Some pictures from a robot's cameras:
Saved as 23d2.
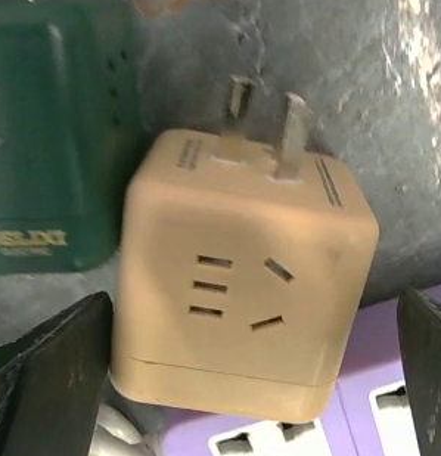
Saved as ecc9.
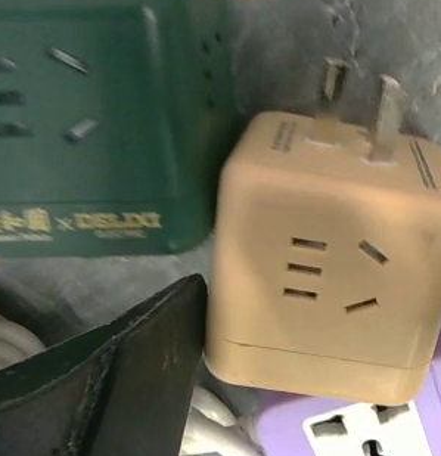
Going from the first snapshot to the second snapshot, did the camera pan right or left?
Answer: Left.
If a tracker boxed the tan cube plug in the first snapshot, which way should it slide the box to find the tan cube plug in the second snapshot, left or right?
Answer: Right.
